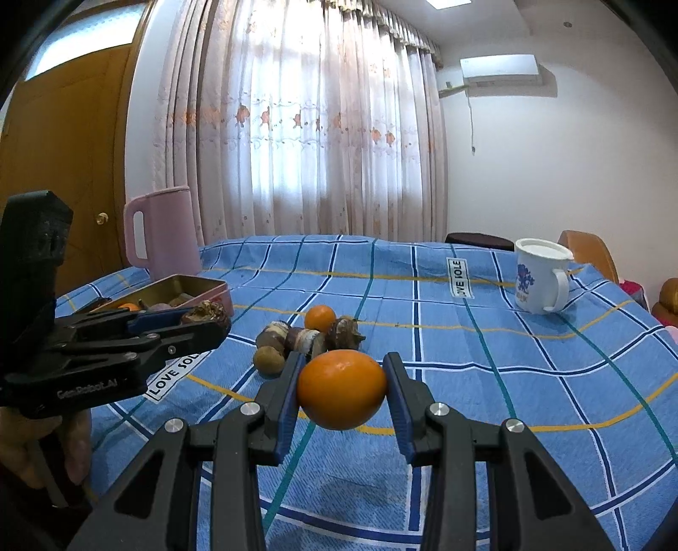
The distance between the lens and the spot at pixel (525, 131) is 1.58 metres.
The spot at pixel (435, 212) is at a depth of 2.29 metres.
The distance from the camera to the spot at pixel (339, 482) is 0.12 metres.
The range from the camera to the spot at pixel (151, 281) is 0.51 metres.
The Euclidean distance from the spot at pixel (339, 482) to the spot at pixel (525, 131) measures 2.72 metres.
